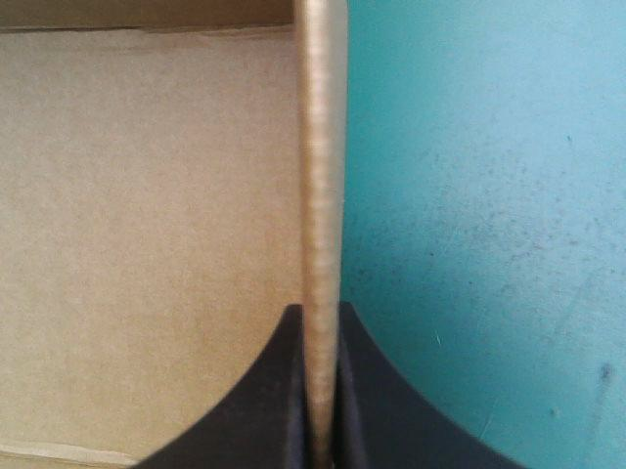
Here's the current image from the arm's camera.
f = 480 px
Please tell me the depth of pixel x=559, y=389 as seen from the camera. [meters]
It's about 0.289 m away.
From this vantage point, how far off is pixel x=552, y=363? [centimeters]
29.4 cm.
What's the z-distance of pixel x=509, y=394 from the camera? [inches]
It's roughly 11.8 in from the lens.
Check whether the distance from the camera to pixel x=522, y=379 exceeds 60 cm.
no
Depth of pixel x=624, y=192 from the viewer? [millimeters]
Around 303 mm.
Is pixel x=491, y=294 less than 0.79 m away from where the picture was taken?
yes
